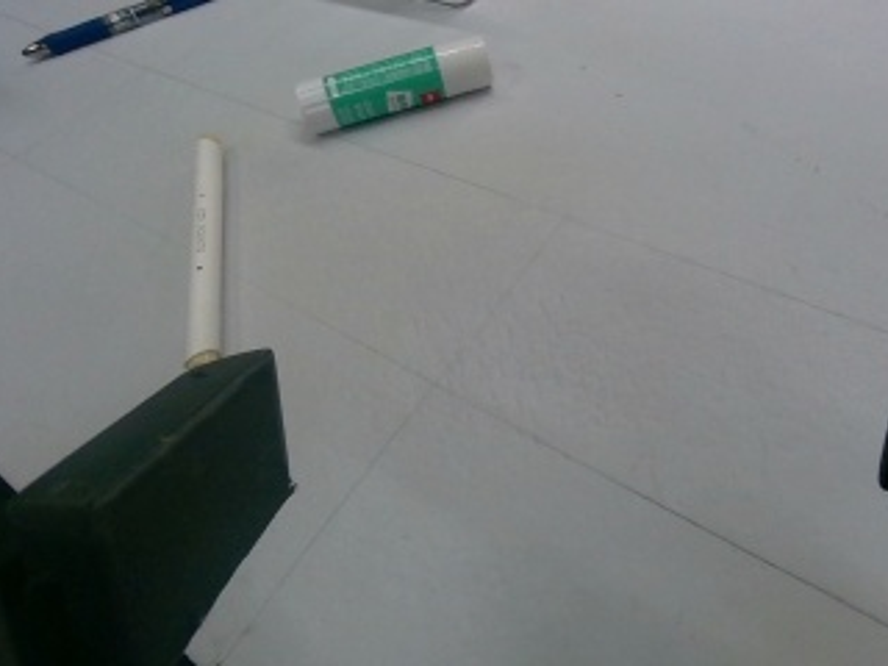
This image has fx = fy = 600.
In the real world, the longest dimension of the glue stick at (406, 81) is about four inches.
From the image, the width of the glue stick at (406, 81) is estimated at one inch.
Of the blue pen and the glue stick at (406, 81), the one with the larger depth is the blue pen.
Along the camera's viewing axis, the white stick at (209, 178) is eleven inches out.
